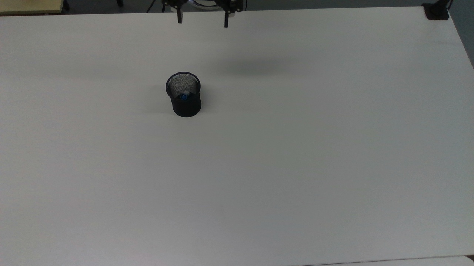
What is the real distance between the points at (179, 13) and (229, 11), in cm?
9.9
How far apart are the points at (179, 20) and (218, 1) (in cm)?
9.7
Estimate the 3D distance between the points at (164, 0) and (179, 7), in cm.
3.2
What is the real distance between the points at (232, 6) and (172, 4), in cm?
11.3
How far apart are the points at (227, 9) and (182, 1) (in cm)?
8.4
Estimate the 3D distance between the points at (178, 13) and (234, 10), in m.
0.11
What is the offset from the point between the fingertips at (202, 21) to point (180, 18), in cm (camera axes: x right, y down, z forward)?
-4.3, -0.3, -1.0
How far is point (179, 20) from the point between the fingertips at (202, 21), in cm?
4.6
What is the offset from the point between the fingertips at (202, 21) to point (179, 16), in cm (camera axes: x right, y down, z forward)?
-4.2, -0.4, -2.0
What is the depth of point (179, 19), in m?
0.65
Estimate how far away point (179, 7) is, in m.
0.64
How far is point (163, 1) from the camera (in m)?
0.61
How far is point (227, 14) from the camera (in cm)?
63.7
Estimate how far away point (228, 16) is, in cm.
64.6
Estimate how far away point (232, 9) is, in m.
0.63
